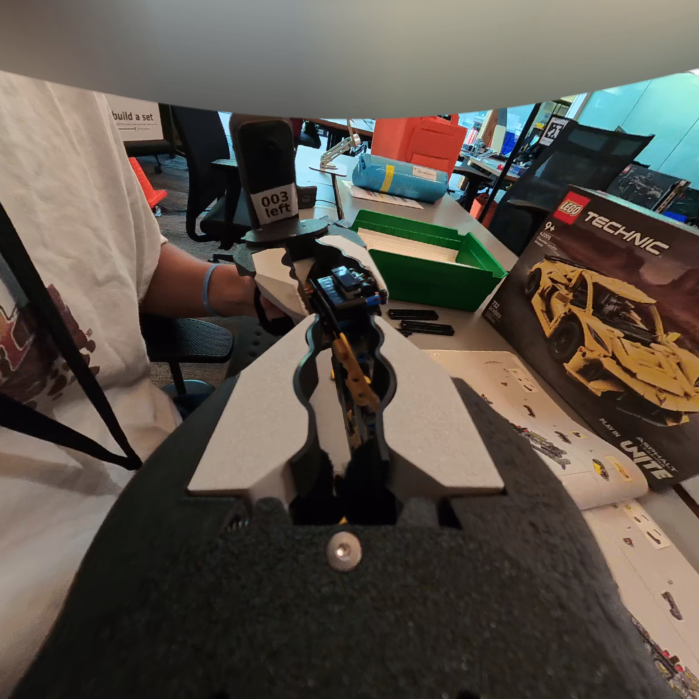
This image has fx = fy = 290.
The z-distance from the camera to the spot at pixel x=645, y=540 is 328 mm.
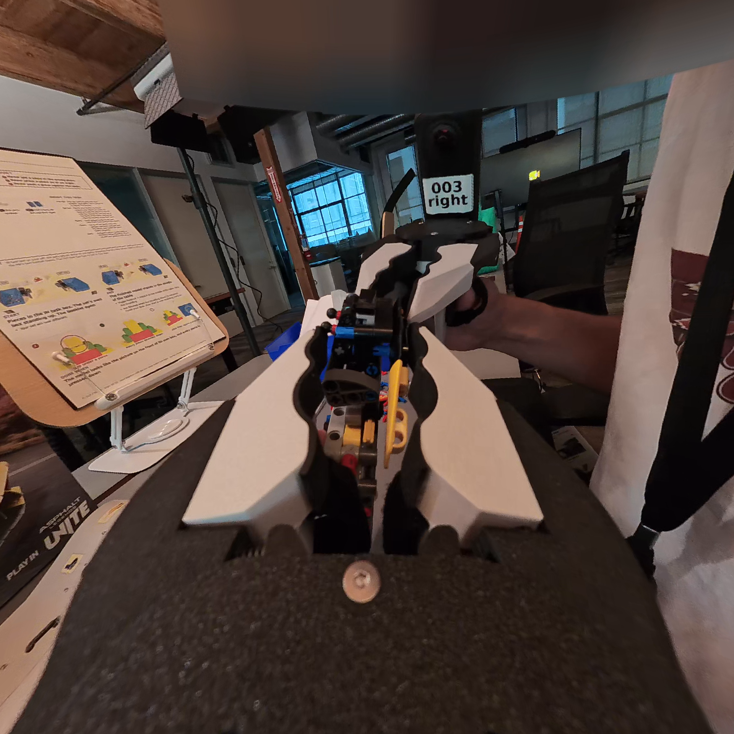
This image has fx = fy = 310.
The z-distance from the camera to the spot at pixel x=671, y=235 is 206 mm.
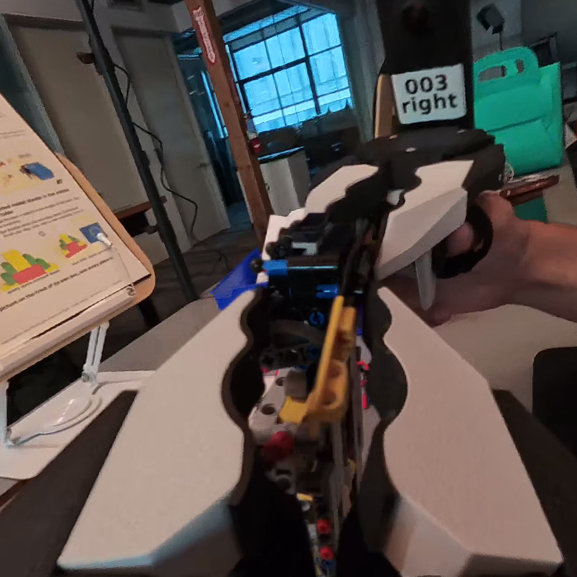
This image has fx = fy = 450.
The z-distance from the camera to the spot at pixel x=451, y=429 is 80 mm.
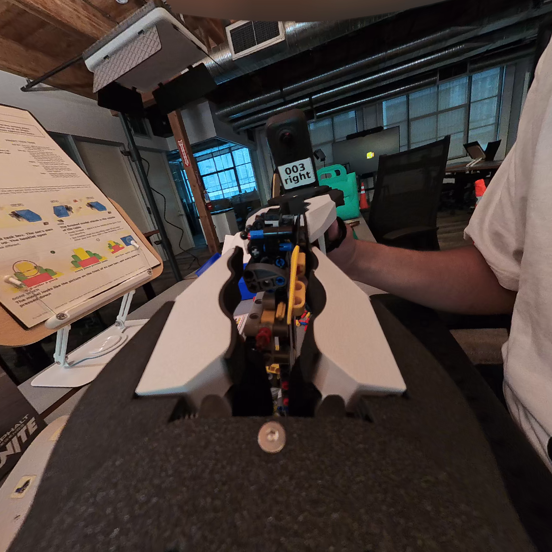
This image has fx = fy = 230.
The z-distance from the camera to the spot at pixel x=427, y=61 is 4477 mm.
